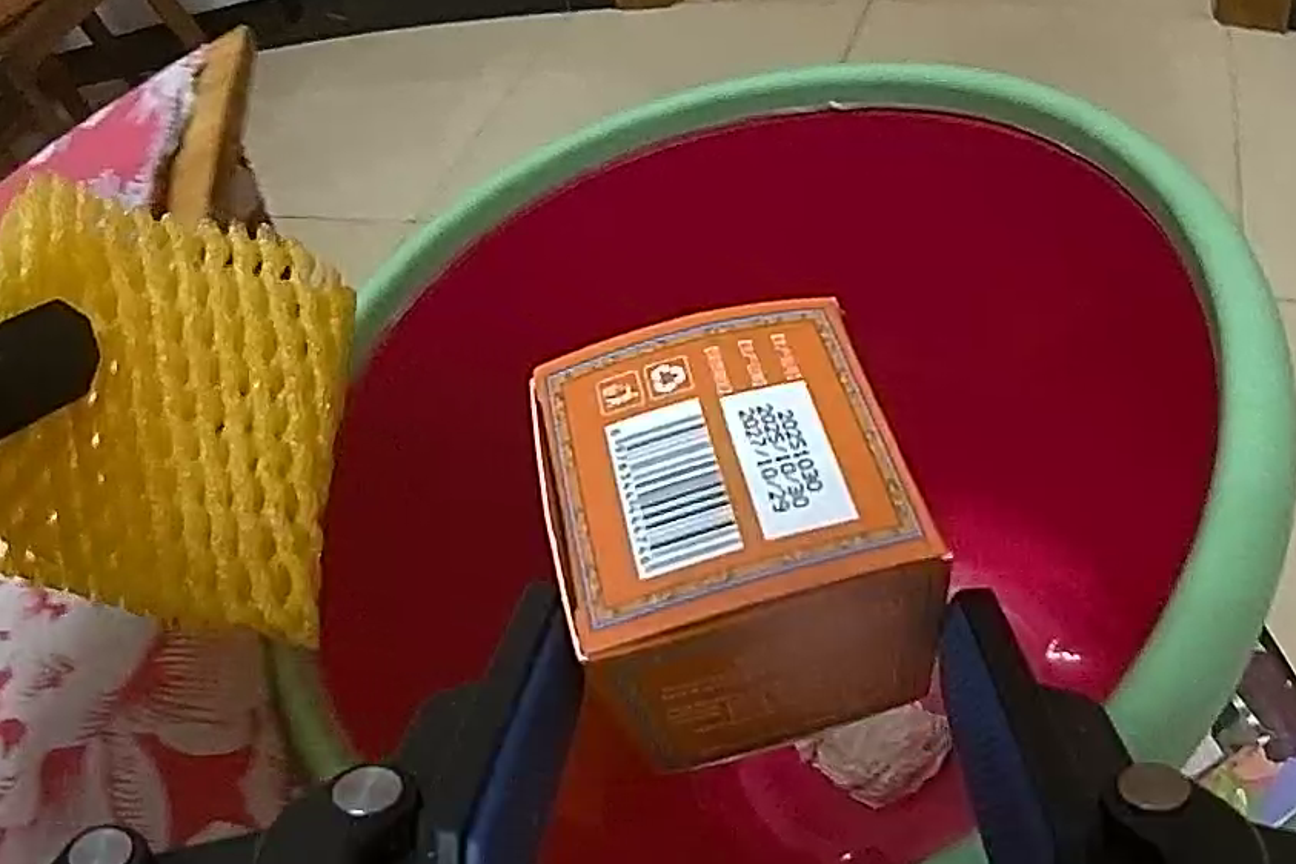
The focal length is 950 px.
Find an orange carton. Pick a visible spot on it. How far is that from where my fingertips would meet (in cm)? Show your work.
Where the fingertips would meet: at (774, 629), depth ≈ 12.9 cm
Orange carton: at (744, 540), depth ≈ 10.5 cm
Ahead = object depth - fingertip depth = 10.5 - 12.9 = -2.4 cm
Right of the fingertips ≈ -0.4 cm
Down from the fingertips ≈ -1.7 cm
Straight-line distance = √(ahead² + right² + down²) = √((-2.4)² + (-0.4)² + (-1.7)²) = 3.0 cm
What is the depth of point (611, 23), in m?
1.370
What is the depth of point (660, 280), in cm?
31.2
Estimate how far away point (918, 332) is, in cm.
32.2
